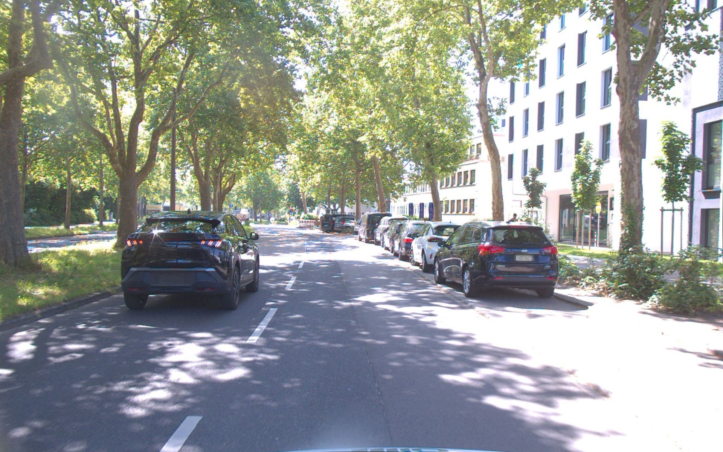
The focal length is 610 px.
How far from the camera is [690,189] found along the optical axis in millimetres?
27229

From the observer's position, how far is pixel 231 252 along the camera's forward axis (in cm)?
989

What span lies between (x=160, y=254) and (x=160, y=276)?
32cm

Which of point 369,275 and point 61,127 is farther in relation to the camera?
point 61,127

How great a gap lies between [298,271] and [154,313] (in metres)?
8.60

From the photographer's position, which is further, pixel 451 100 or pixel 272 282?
pixel 451 100

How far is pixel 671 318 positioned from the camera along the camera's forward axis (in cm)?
899

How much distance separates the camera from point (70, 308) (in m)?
10.1

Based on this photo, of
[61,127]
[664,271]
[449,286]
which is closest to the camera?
[664,271]

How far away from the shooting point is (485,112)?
26.2 meters

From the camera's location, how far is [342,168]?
6404cm

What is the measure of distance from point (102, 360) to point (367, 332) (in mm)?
3262

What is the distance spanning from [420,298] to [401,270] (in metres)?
6.66

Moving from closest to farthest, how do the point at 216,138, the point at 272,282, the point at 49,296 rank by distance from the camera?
the point at 49,296
the point at 272,282
the point at 216,138

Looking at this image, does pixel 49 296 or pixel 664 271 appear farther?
pixel 664 271

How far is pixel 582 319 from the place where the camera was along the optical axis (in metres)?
9.24

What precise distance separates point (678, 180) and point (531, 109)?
25378mm

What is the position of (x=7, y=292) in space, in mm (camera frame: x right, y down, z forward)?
(-5973, 1116, 10090)

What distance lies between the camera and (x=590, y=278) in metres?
12.9

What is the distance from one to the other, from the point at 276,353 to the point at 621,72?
927 cm

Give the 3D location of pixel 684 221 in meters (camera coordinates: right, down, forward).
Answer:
(14.35, -0.05, 27.51)

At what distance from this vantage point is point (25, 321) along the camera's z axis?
872 cm

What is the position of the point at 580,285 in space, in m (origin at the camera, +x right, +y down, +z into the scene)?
(4.64, 1.31, 13.27)
